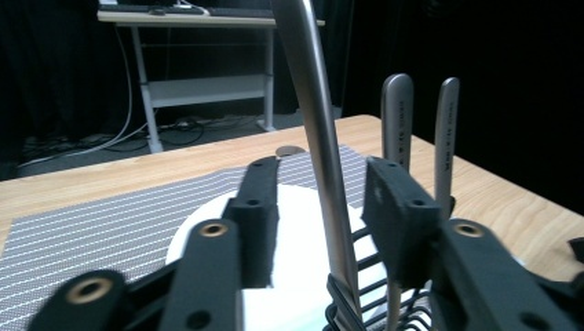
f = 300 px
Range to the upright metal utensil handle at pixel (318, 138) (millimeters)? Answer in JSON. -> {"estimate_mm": 85}
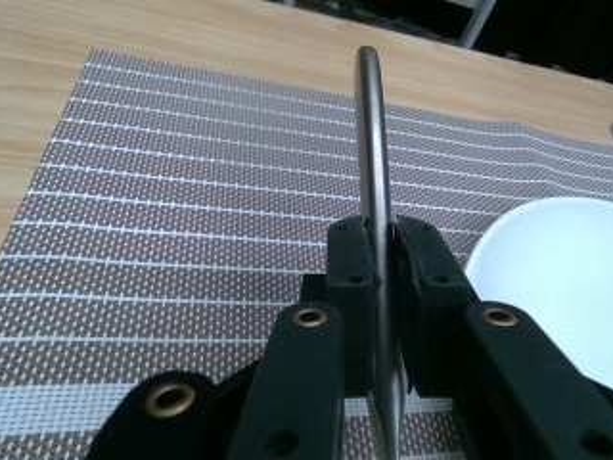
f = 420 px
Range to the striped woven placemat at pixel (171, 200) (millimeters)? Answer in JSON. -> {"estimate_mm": 153}
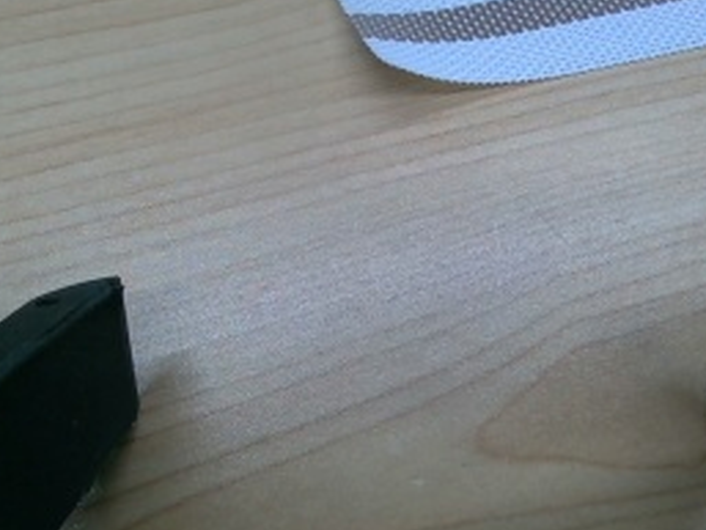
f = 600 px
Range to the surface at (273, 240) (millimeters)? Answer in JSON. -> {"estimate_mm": 111}
